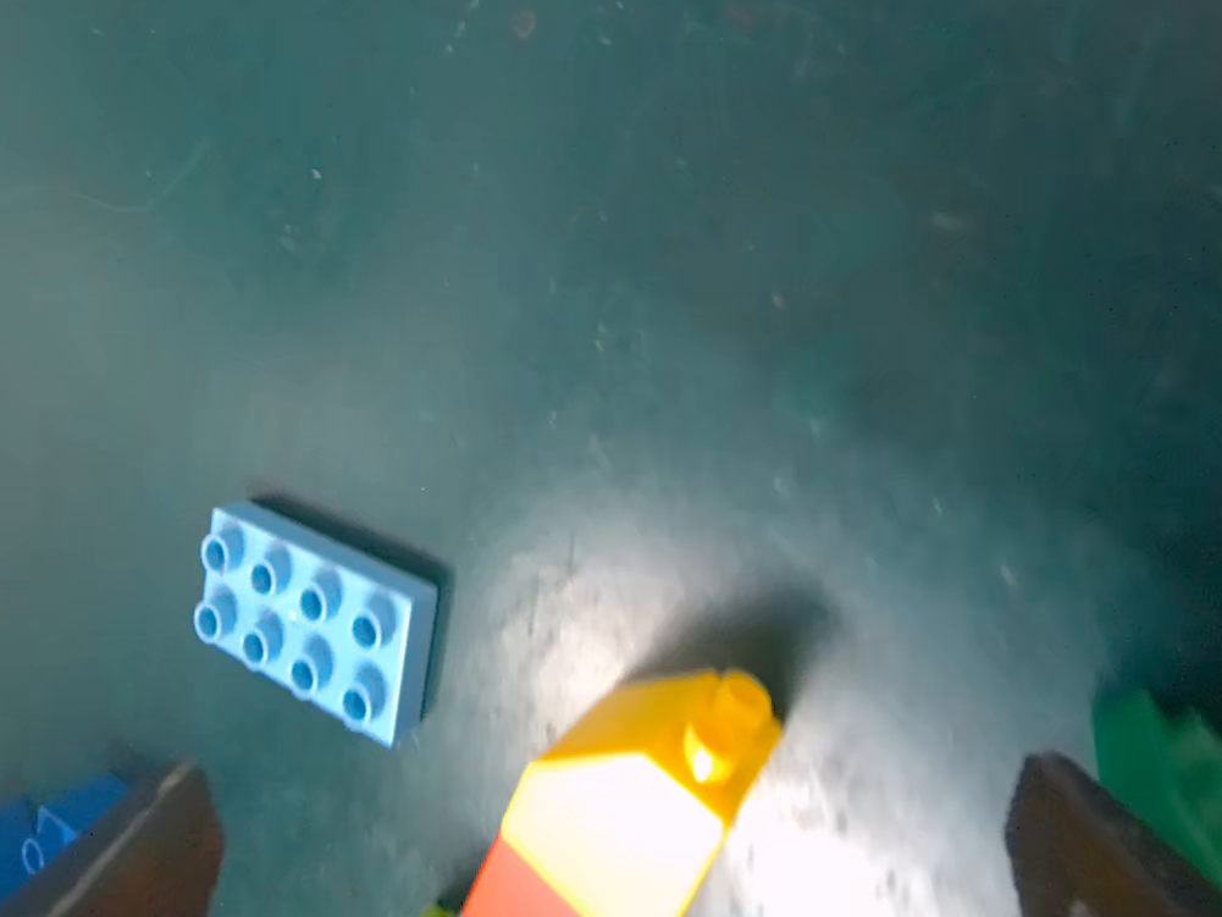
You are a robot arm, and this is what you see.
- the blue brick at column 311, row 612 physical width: 3cm
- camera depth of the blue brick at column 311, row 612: 19cm
